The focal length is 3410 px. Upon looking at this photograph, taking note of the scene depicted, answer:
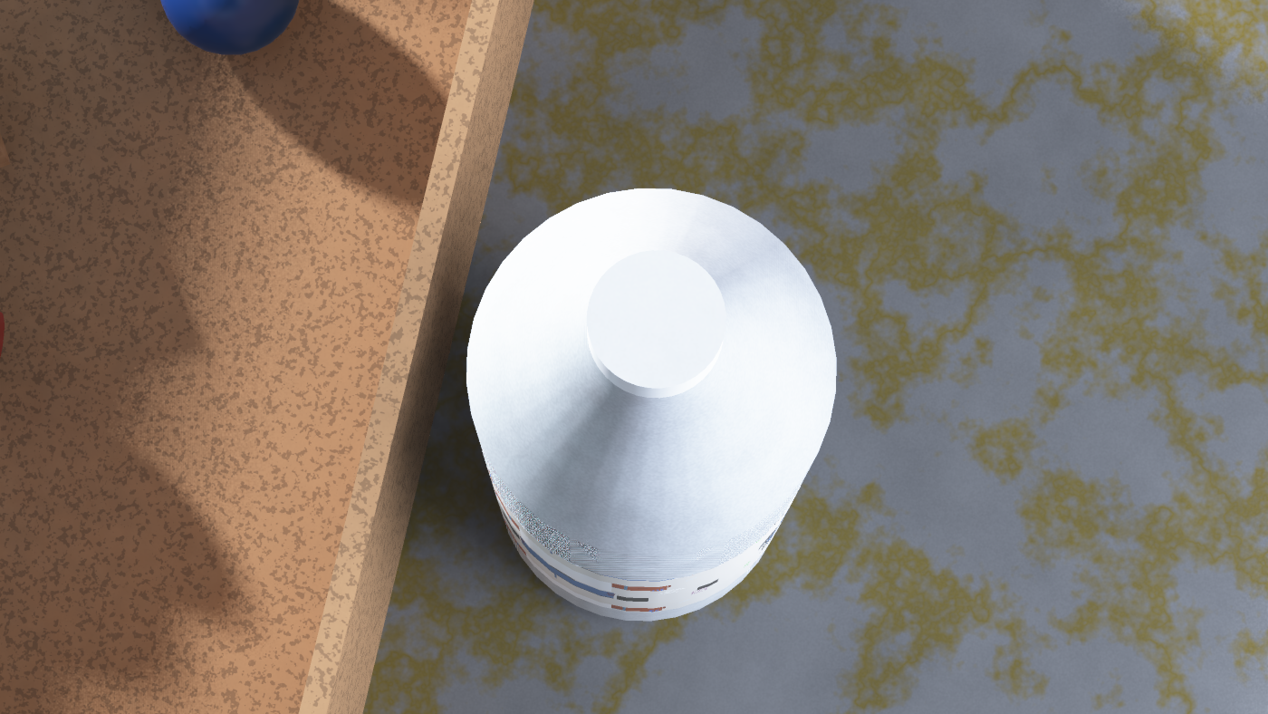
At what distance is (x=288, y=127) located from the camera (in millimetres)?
1050

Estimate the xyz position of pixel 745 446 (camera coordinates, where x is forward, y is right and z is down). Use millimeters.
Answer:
(779, 26, 20)

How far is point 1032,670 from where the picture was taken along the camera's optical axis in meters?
1.031

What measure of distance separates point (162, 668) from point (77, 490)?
60 millimetres

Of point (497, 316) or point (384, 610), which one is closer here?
point (497, 316)

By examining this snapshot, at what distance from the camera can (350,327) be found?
1041 mm

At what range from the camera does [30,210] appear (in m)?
1.045

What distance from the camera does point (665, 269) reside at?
28.82 inches

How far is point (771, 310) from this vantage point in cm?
78.2

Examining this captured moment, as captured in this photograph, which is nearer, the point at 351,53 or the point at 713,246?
the point at 713,246

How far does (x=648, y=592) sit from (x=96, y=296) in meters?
0.226

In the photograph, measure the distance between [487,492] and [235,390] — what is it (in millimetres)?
83

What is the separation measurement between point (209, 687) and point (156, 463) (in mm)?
70

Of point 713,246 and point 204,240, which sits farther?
point 204,240

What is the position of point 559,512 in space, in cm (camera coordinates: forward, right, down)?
(79.7, -1.7, 3.6)

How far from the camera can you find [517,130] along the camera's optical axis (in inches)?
41.47

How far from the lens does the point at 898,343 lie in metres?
1.045

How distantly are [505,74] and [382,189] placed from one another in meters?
0.059

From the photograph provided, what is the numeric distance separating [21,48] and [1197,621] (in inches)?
15.80

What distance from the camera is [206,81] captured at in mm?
1052

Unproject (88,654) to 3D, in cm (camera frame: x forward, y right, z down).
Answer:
(102.6, -16.4, 9.0)
